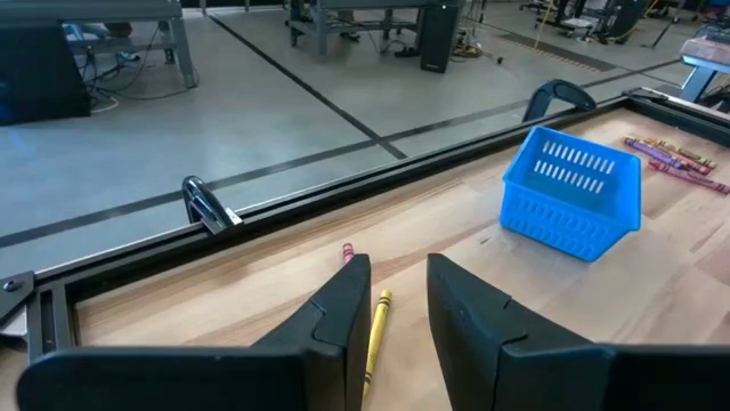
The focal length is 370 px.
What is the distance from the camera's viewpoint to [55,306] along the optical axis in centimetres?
23.9

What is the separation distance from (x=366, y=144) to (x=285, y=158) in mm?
519

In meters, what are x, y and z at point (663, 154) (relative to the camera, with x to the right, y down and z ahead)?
(0.430, -0.078, 0.531)

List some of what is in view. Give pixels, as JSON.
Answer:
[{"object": "yellow crayon", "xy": [375, 325]}]

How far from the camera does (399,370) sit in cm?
24.3

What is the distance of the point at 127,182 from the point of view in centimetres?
176.9

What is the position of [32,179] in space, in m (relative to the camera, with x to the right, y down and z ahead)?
(-1.571, -0.134, 1.715)

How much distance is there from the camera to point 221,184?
1.83m

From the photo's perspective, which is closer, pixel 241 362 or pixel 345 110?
pixel 241 362

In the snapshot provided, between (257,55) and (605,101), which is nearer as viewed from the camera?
(605,101)

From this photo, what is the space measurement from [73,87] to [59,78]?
0.07m

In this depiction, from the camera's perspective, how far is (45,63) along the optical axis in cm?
204.7

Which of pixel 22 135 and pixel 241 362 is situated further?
pixel 22 135

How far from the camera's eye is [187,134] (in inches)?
85.87

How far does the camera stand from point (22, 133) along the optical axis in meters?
2.02

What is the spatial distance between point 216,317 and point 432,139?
2299 mm

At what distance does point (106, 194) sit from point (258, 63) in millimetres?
2023

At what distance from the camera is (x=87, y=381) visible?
0.116 feet
